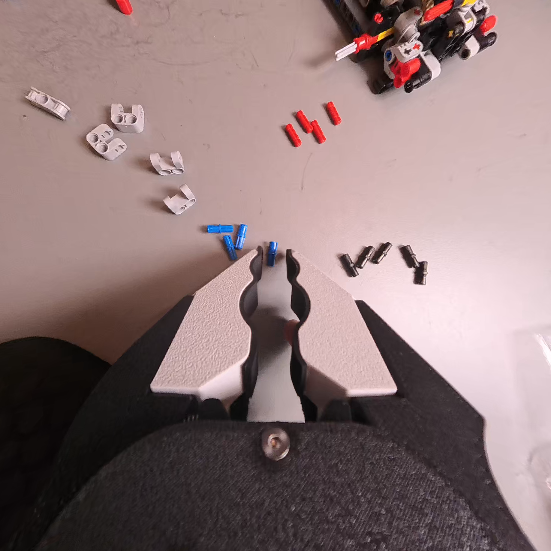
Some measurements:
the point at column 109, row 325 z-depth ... 14.8 cm
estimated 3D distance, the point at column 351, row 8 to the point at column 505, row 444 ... 31.1 cm
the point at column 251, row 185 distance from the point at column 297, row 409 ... 14.9 cm
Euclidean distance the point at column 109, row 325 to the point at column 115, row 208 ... 7.3 cm
